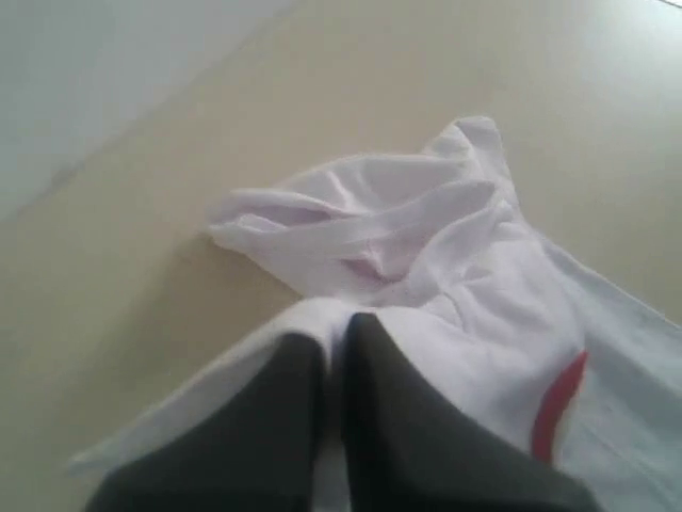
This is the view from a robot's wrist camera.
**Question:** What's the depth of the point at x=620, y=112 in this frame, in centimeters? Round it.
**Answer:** I'd say 49 centimeters.

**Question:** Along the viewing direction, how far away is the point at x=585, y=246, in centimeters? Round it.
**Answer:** 42 centimeters, roughly.

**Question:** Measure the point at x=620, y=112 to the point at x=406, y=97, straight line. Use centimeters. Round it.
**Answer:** Roughly 20 centimeters.

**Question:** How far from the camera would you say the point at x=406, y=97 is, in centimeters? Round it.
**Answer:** I'd estimate 51 centimeters.

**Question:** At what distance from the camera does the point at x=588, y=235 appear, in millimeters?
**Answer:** It's roughly 428 millimeters from the lens.

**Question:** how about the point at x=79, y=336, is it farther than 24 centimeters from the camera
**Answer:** Yes.

